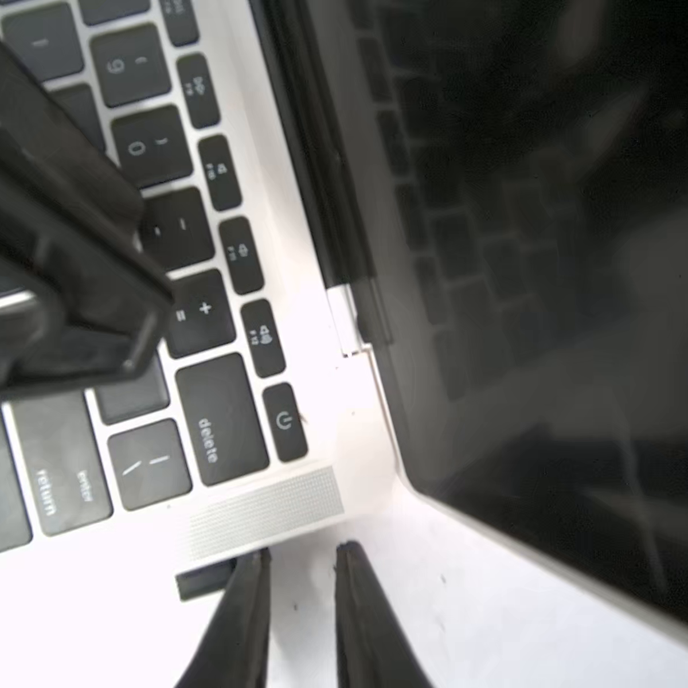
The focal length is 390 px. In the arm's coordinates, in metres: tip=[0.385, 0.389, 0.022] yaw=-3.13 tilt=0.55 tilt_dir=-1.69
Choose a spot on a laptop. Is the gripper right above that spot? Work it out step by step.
Laptop: pixel (364, 453)
Going straight down, the gripper lands at: (306, 558)
Offset right in the image ≈ 0.014 m
Offset up in the image ≈ 0.025 m
Image right, in the arm's axes = (cos(yaw), sin(yaw)) = (cos(-3.13), sin(-3.13)) = (-1.000, -0.012)
Image up, in the arm's axes = (-sin(yaw), cos(yaw)) = (0.012, -1.000)
Move = offset right · image right + offset up · image up = 0.014 · (-1.000, -0.012) + 0.025 · (0.012, -1.000) = (-0.014, -0.025) m
Goal = tip + move = (0.385, 0.389) + (-0.014, -0.025) = (0.371, 0.364) m
Length of the move = √((-0.014)² + (-0.025)²) = 0.029 m
Lined up (within 0.02 m)? 0.029 ≥ 0.02, so no
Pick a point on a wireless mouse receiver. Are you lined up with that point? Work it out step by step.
Wireless mouse receiver: pixel (203, 583)
Going straight down, the gripper lands at: (306, 558)
Offset right in the image ≈ -0.025 m
Offset up in the image ≈ -0.005 m
Image right, in the arm's axes = (cos(yaw), sin(yaw)) = (cos(-3.13), sin(-3.13)) = (-1.000, -0.012)
Image up, in the arm's axes = (-sin(yaw), cos(yaw)) = (0.012, -1.000)
Move = offset right · image right + offset up · image up = -0.025 · (-1.000, -0.012) + (-0.005) · (0.012, -1.000) = (0.025, 0.005) m
Goal = tip + move = (0.385, 0.389) + (0.025, 0.005) = (0.410, 0.394) m
Length of the move = √(0.025² + 0.005²) = 0.025 m
Lined up (within 0.02 m)? 0.025 ≥ 0.02, so no
